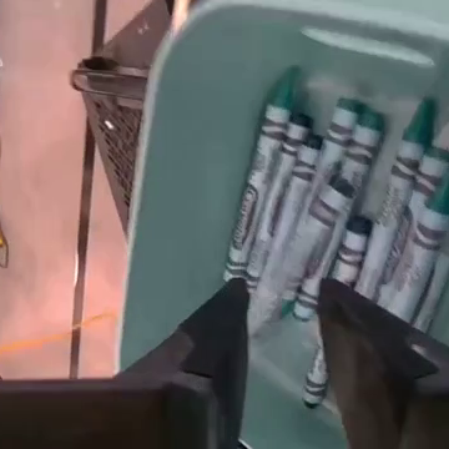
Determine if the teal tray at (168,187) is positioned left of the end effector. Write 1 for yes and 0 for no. 1
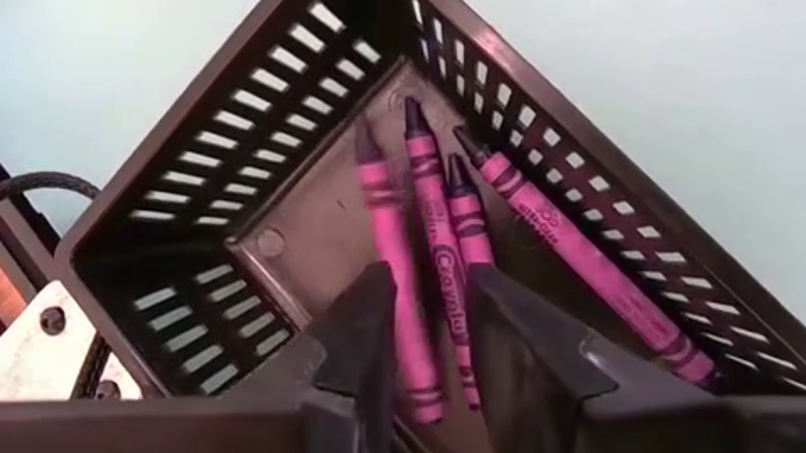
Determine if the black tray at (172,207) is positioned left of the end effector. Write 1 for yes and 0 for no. 1
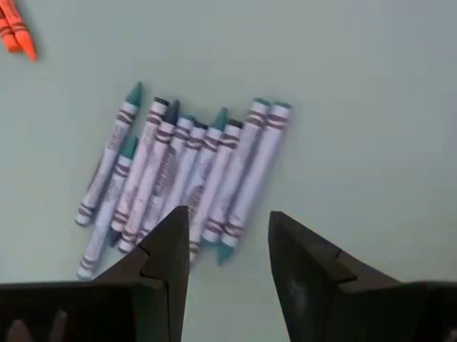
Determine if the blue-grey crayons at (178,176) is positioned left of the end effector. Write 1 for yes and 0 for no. 1
